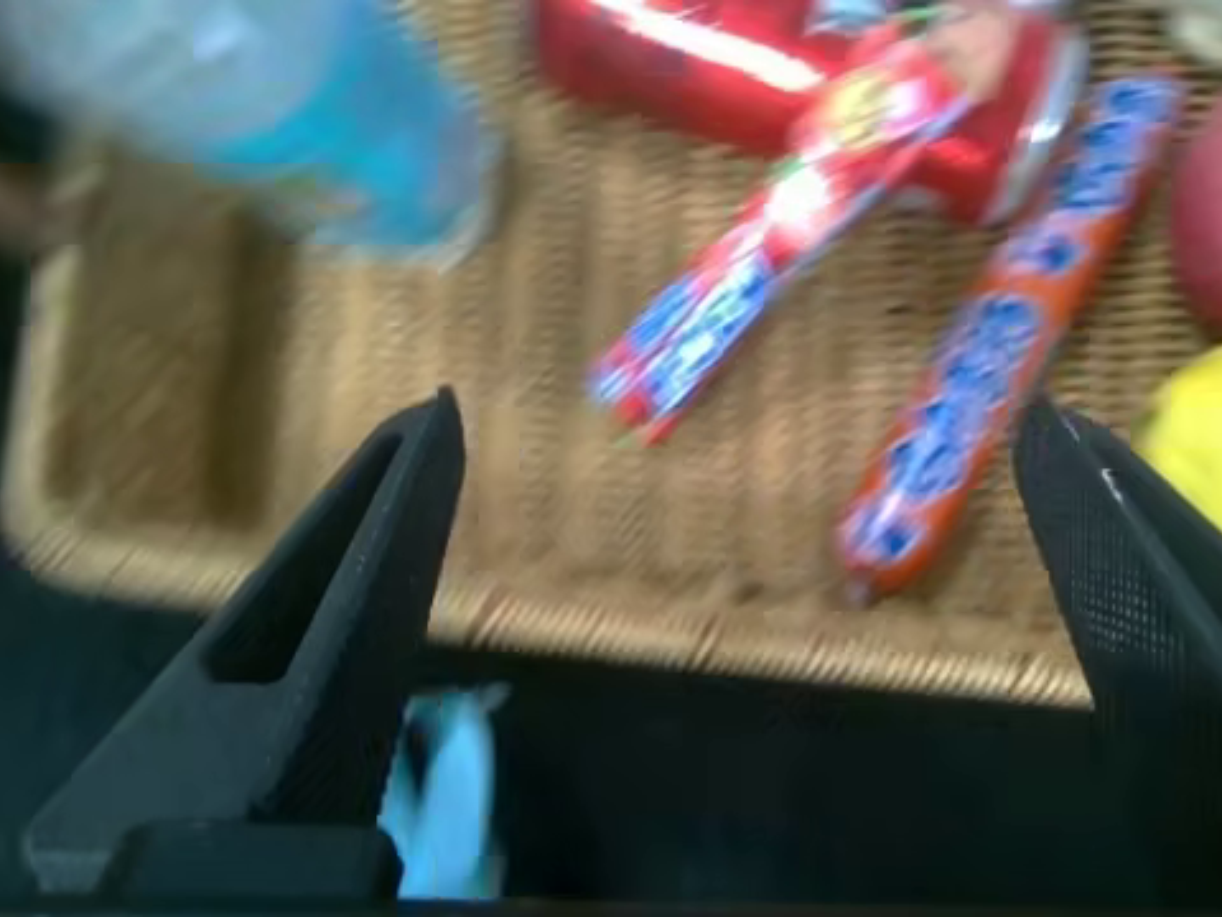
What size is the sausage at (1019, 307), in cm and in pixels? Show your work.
Physical span ≈ 16.6 cm
Edge pixels: (856, 592), (1152, 78)
Span in pixels = sqrt((1152 - 856)^2 + (592 - 78)^2) = 593 px
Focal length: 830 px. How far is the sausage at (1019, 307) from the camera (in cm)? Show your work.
Distance from the camera = focal length * physical span / span in pixels = 830 * 16.6 / 593 = 23.2 cm
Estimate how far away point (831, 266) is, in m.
0.266
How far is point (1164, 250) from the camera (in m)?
0.251
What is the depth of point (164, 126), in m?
0.169
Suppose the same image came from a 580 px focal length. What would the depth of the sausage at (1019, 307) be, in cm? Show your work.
Distance from the camera = focal length * physical span / span in pixels = 580 * 16.6 / 593 = 16.2 cm
